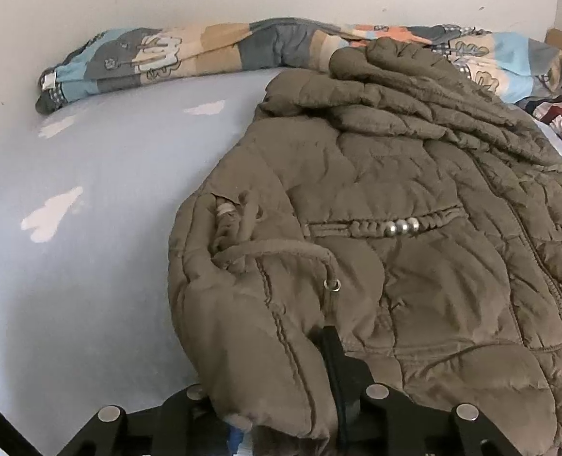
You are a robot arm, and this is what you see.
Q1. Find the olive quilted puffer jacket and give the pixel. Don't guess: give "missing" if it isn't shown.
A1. (411, 249)

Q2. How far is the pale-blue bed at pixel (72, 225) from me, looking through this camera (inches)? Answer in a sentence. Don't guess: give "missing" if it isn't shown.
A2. Looking through the camera, the pale-blue bed at pixel (72, 225) is about 10.0 inches away.

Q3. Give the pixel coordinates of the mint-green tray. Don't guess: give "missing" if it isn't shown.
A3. missing

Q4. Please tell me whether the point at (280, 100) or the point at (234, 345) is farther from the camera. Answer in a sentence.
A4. In terms of distance to the camera, between the point at (280, 100) and the point at (234, 345) the larger belongs to the point at (280, 100).

